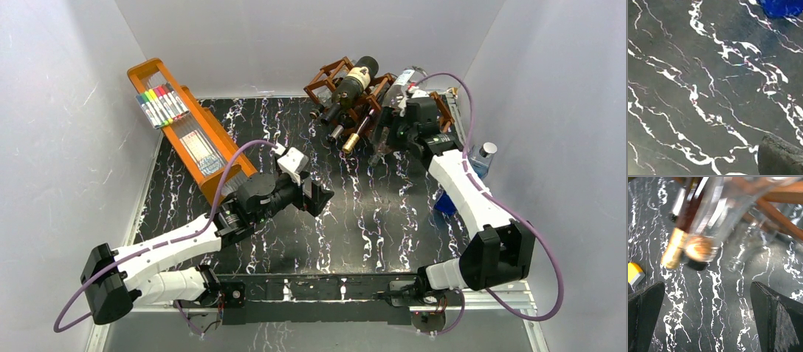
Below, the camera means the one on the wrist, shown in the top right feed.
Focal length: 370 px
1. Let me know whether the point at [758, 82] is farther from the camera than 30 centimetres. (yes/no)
Yes.
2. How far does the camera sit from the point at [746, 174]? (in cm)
41.7 centimetres.
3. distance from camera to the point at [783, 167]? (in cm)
12.6 centimetres.
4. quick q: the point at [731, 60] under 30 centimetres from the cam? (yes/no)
No.
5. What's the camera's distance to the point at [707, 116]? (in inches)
17.2 inches.
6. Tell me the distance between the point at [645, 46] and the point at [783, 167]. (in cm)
35.4 centimetres.
